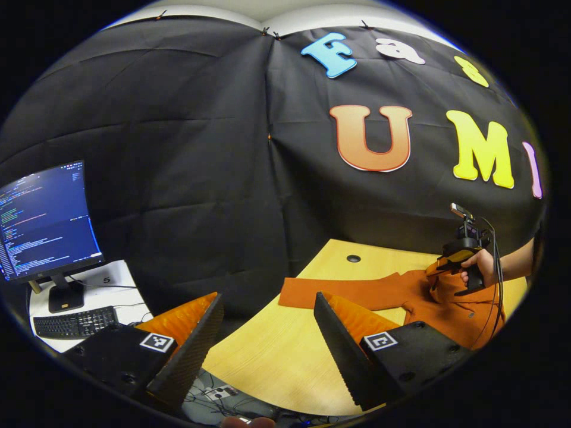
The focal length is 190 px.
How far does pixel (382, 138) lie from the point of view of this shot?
Pixel (382, 138) sits about 583 millimeters away.
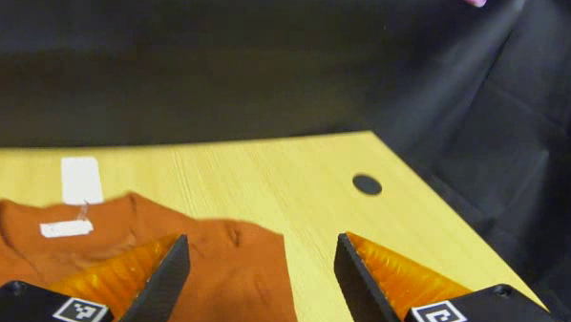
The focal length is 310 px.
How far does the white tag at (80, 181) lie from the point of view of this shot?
The white tag at (80, 181) sits about 341 millimeters away.
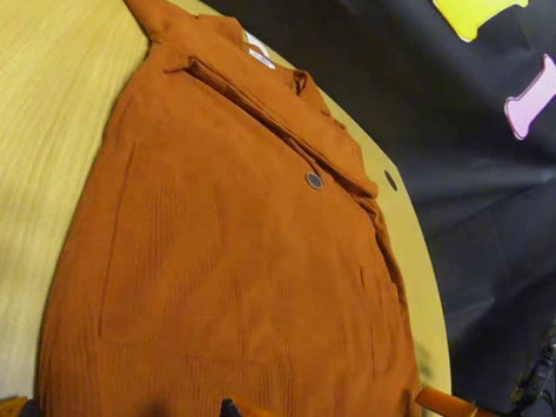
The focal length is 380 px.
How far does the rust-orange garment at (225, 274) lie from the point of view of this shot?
The rust-orange garment at (225, 274) sits about 239 millimeters away.
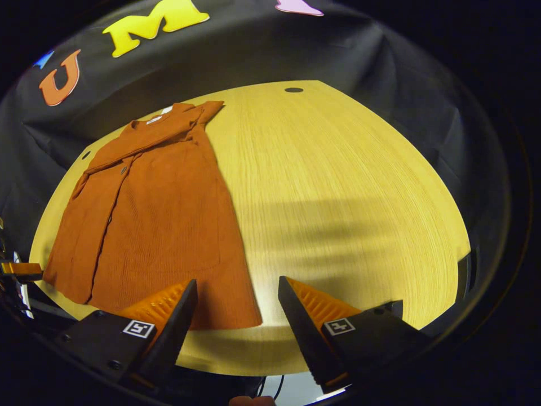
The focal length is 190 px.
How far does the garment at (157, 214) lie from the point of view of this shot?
The garment at (157, 214) sits about 199 millimeters away.
